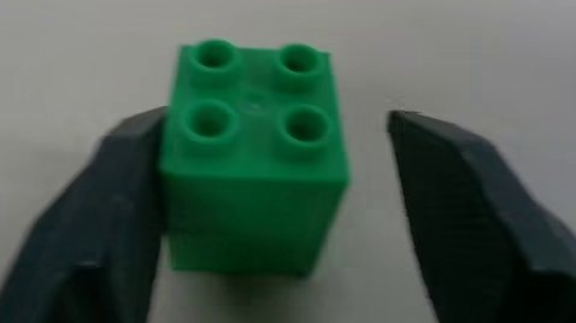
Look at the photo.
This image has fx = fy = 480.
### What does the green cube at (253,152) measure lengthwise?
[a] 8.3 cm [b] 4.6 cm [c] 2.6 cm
[b]

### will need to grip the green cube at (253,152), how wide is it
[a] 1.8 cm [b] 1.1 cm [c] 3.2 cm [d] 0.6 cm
[c]

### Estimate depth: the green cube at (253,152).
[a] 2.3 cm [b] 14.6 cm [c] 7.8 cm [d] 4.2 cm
[c]

